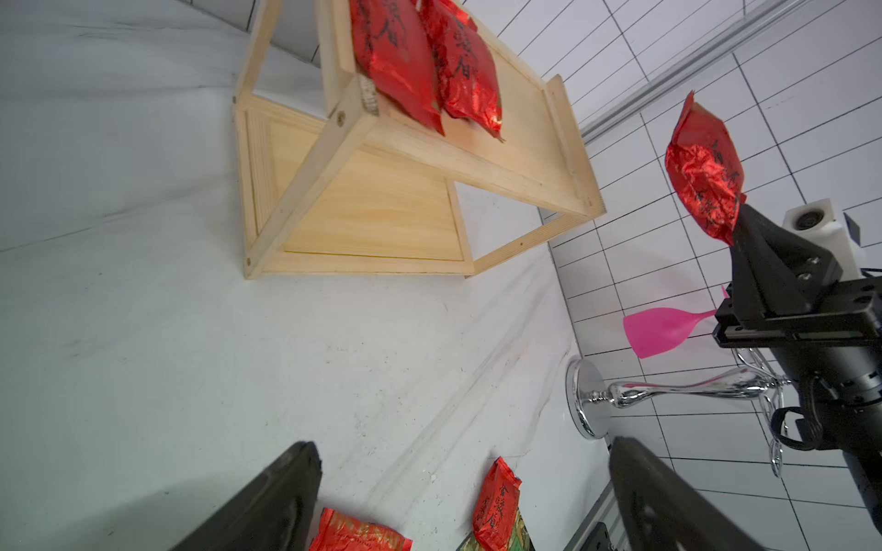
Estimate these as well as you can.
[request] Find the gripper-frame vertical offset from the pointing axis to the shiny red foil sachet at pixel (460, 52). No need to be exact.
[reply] up 12 cm
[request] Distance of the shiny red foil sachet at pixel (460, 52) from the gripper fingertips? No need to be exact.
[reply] 21 cm
